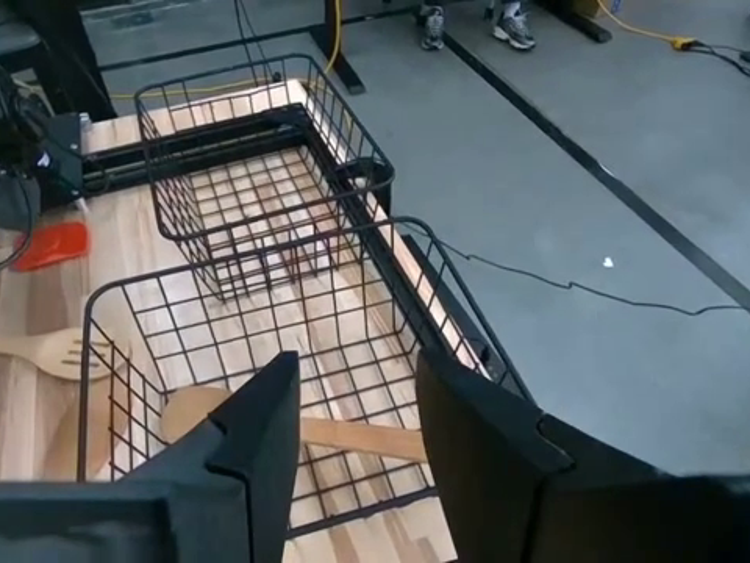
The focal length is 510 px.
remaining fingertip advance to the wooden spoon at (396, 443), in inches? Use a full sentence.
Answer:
The along-axis distance from the fingertips to the wooden spoon at (396, 443) works out to 8.1in.
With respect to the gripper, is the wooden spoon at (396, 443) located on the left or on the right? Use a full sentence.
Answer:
Relative to my fingers, the wooden spoon at (396, 443) is on my right.
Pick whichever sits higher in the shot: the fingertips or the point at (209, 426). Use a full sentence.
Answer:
In the shot, the fingertips appear higher than the point at (209, 426).
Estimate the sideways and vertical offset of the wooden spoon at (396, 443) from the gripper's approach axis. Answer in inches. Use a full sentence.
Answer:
To center the wooden spoon at (396, 443) on the tool axis, the gripper moves 1.8in right and 7.2in down.
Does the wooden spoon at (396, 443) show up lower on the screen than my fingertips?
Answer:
Yes.
